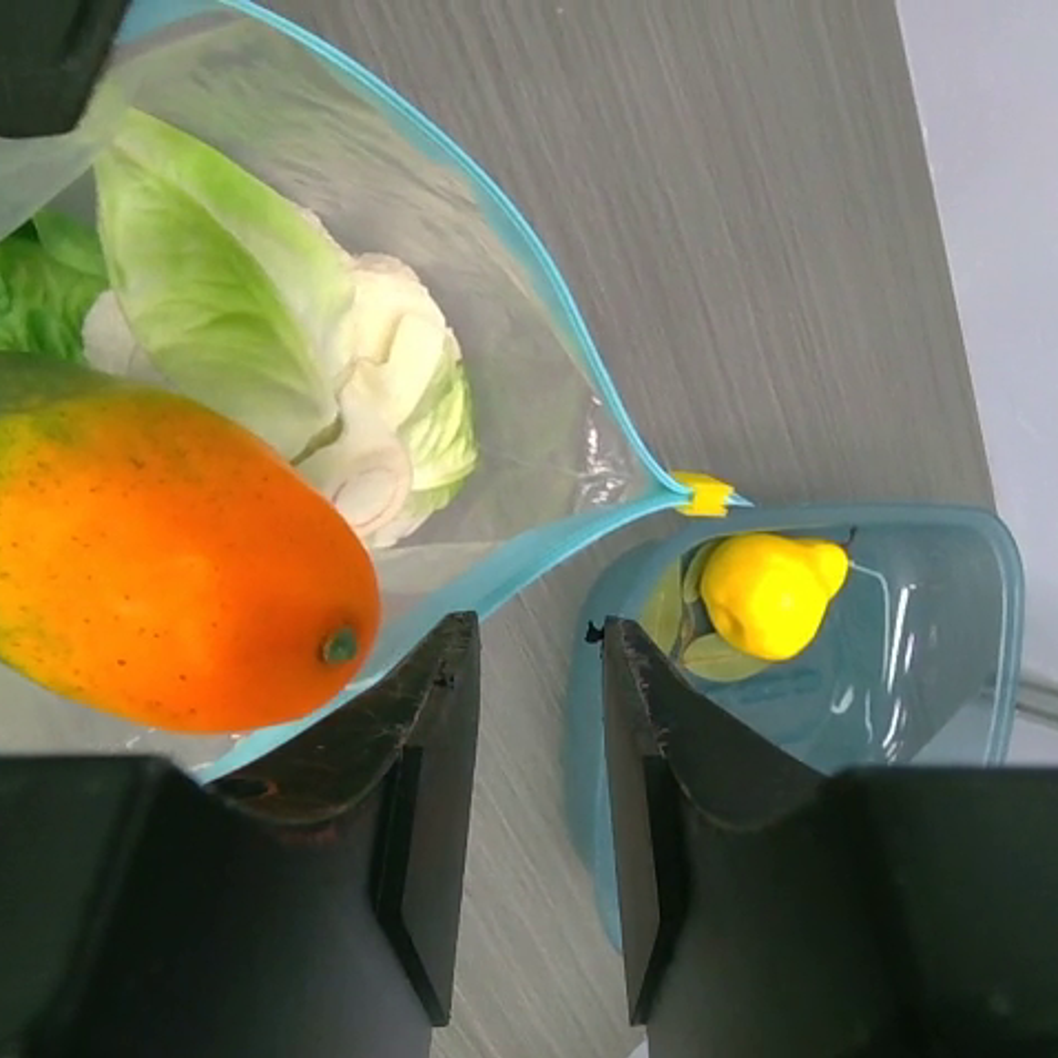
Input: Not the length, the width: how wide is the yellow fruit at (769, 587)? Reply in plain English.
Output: The physical width of the yellow fruit at (769, 587) comes out to 7.4 centimeters.
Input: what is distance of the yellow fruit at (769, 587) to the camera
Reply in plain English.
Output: The camera is separated from the yellow fruit at (769, 587) by 48.3 centimeters.
